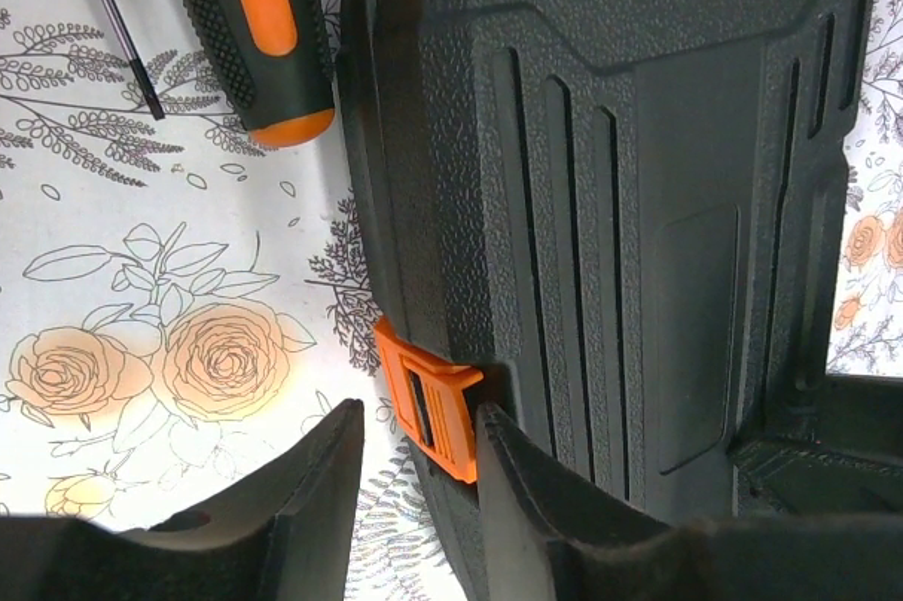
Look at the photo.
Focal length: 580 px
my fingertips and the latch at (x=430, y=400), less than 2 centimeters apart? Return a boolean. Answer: true
